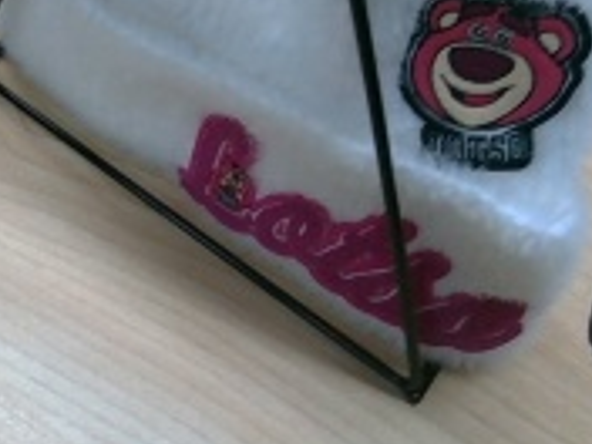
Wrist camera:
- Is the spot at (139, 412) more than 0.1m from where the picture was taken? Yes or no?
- yes
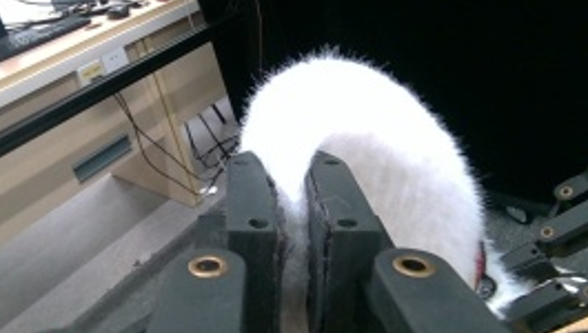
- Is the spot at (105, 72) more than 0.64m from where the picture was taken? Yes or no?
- yes
